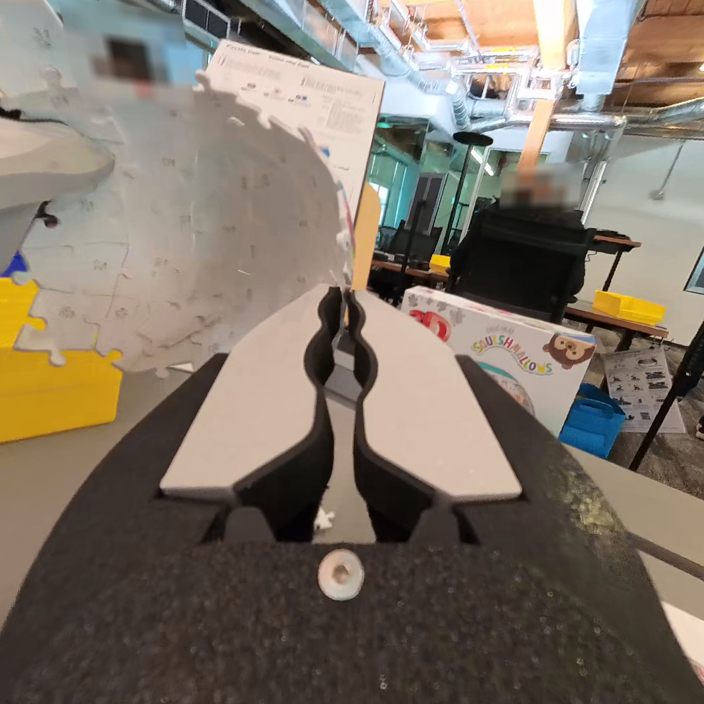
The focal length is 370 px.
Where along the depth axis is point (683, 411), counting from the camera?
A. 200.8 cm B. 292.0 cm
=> B
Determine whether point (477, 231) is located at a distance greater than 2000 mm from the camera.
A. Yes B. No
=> B
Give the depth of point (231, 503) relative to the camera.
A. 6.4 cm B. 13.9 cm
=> A
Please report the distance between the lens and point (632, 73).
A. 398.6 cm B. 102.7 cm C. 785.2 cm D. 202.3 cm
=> A
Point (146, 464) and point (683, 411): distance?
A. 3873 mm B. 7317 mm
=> A
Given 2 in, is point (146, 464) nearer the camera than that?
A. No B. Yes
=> A
